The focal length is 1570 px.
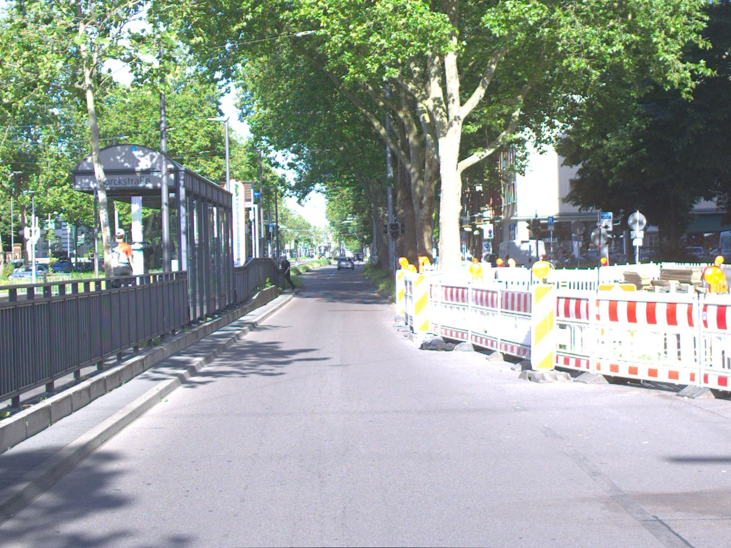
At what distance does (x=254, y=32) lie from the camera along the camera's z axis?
53640mm

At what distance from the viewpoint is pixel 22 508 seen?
29.6 feet

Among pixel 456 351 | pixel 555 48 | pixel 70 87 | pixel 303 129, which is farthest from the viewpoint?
pixel 303 129

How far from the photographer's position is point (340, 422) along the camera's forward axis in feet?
46.1

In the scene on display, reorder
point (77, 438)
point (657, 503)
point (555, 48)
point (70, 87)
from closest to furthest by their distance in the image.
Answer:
point (657, 503) < point (77, 438) < point (70, 87) < point (555, 48)

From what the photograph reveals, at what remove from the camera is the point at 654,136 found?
60.3 m

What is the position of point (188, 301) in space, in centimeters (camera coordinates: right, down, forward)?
(-268, 42, 2368)

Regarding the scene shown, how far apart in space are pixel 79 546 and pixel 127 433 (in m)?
4.71

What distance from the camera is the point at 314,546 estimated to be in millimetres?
8223

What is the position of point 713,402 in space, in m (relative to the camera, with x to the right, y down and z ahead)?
(3.57, 1.31, 16.09)

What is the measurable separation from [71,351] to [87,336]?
2.75 feet

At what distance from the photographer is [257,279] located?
3996cm

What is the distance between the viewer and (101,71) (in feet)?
68.7

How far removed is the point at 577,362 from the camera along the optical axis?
19.6m

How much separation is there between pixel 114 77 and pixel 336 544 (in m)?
15.5

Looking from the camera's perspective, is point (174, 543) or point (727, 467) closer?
point (174, 543)

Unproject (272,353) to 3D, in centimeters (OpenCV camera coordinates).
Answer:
(-143, 120, 2390)

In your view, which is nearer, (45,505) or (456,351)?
(45,505)

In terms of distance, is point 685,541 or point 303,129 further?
point 303,129

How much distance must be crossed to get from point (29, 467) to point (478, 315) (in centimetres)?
1560

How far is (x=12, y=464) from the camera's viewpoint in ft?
34.3

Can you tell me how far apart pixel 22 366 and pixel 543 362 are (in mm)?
8060

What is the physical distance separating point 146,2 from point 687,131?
1783 inches
